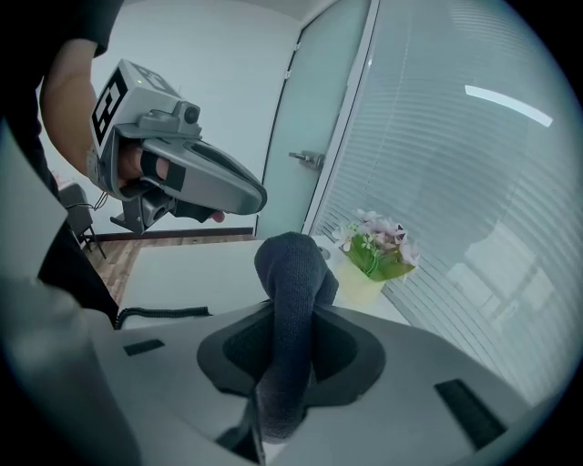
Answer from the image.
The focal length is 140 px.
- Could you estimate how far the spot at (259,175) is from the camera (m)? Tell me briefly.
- Along the camera's viewing axis, the spot at (259,175) is 1.31 m out.
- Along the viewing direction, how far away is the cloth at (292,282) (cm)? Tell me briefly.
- The range from the camera to the cloth at (292,282) is 9 cm.
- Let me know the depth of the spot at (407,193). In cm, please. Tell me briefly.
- Measured from the camera, the spot at (407,193) is 29 cm away.
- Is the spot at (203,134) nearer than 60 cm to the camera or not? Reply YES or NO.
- NO
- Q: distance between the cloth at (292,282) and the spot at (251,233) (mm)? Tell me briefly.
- Taking depth into account, the cloth at (292,282) and the spot at (251,233) are 1633 mm apart.
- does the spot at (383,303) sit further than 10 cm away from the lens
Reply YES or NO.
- YES
